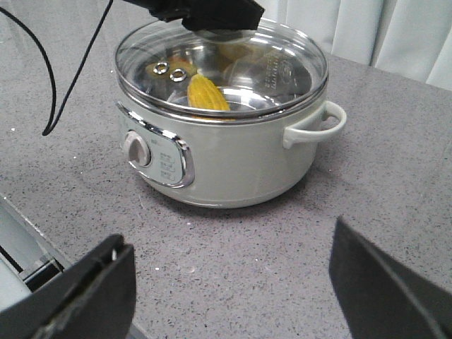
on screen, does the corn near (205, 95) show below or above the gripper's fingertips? Above
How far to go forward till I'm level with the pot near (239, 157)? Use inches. 9 inches
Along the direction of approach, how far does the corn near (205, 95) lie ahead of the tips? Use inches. 13 inches
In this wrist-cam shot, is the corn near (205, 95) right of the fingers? No
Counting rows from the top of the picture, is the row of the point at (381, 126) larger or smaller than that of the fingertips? Smaller
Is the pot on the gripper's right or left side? Right
